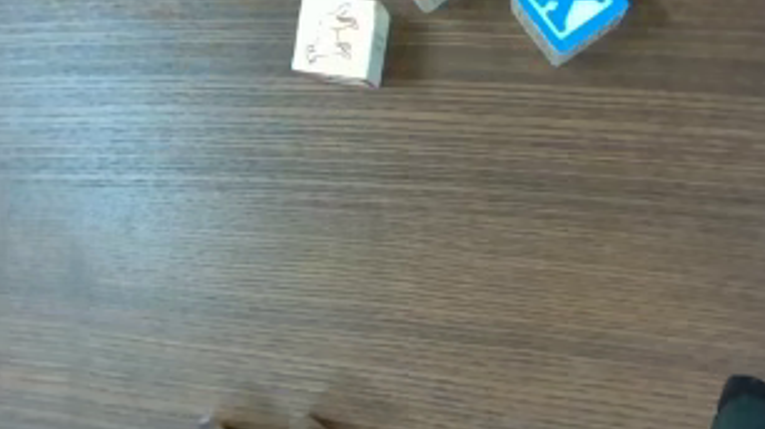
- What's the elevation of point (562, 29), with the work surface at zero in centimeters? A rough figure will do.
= 3
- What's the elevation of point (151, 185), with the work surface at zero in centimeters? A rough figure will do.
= 0
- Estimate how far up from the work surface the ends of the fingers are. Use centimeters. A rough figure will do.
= 23
